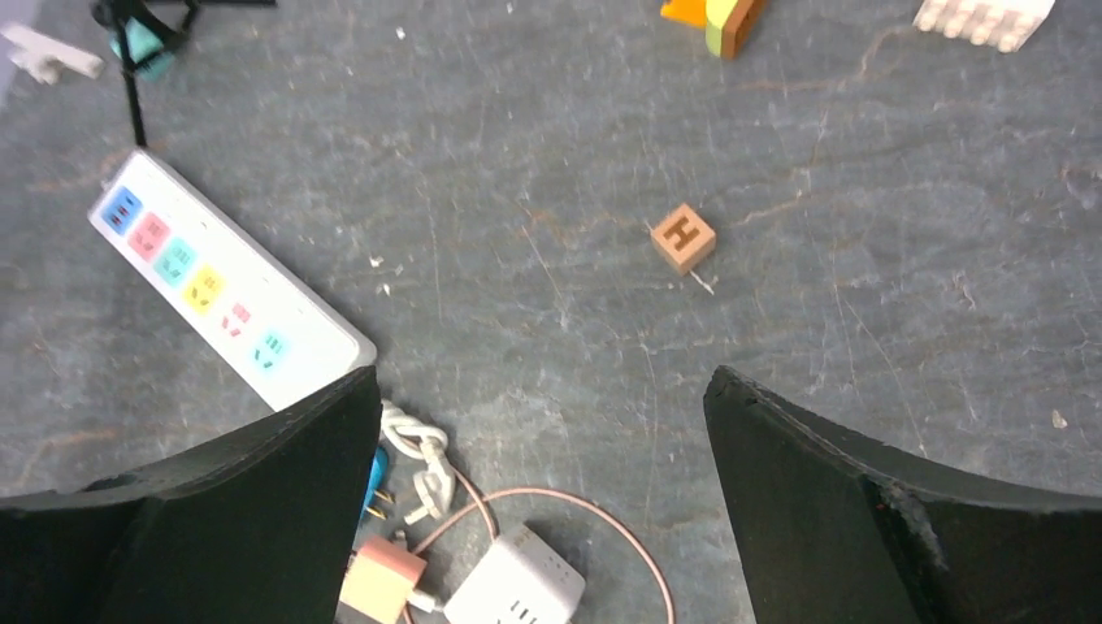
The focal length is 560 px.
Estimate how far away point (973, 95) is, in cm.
35.4
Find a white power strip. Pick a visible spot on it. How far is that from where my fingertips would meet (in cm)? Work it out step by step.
Where the fingertips would meet: at (542, 377), depth ~ 15.0 cm
White power strip: at (269, 325), depth ~ 41.9 cm
Ahead = object depth - fingertip depth = 41.9 - 15.0 = 26.9 cm
Right of the fingertips ~ -20.7 cm
Down from the fingertips ~ -0.8 cm
Straight-line distance = sqrt(ahead**2 + right**2 + down**2) = sqrt(26.9**2 + (-20.7)**2 + (-0.8)**2) = 34.0 cm
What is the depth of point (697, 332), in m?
0.369
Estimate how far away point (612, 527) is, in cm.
35.9
